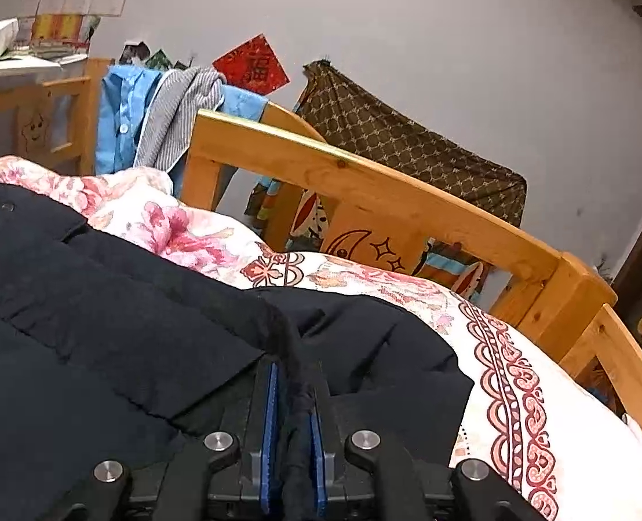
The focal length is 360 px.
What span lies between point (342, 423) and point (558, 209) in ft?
8.23

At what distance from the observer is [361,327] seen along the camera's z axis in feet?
0.59

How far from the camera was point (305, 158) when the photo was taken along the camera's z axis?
0.39 meters

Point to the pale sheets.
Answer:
(80, 3)

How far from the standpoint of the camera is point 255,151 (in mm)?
385

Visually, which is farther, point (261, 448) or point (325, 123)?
point (325, 123)

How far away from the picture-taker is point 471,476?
0.06 m

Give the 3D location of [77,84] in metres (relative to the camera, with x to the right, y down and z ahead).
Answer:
(-0.590, -0.452, 0.653)

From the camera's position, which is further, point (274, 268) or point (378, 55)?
point (378, 55)

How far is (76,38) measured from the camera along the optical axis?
1440 millimetres

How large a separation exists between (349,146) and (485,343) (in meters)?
1.78

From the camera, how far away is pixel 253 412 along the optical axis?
0.283 ft

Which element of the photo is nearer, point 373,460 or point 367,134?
point 373,460

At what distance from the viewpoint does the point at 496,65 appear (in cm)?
161.0

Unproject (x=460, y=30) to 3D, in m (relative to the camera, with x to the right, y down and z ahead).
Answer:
(0.784, -1.249, 1.532)

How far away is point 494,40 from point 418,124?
0.71m

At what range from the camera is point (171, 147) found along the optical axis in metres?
0.75

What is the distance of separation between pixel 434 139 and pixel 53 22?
243.8cm
